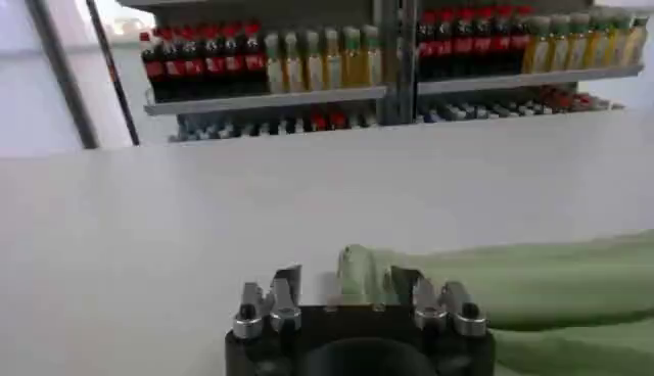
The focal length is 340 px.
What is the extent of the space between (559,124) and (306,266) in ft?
1.714

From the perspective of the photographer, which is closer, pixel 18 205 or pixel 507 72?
pixel 18 205

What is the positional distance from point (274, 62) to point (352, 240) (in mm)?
1058

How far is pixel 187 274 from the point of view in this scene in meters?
0.280

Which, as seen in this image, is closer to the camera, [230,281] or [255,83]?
[230,281]

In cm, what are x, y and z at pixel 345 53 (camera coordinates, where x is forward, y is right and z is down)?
(122.9, 6.6, -50.7)

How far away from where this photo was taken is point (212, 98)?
1220mm

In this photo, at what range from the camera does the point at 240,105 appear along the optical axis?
1.245 meters

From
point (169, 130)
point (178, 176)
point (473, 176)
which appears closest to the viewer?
point (473, 176)

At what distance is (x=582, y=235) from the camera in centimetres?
29.4

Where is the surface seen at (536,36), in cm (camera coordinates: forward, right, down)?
(123.6, 77.3, -57.8)

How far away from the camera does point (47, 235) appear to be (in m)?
0.347

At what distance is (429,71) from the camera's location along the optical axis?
4.172 ft

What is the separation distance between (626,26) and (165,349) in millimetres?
1741

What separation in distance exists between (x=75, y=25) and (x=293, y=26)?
3.707ft

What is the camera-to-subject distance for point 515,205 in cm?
34.3

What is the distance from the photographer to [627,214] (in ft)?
1.044

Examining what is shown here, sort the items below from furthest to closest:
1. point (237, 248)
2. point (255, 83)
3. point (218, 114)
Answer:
point (218, 114)
point (255, 83)
point (237, 248)

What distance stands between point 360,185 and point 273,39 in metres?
0.982

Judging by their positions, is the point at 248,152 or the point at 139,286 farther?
the point at 248,152

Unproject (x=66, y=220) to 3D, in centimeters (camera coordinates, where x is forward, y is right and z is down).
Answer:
(37.3, -29.1, 3.1)

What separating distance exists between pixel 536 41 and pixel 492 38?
17.1 cm

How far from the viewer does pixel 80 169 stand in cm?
50.8
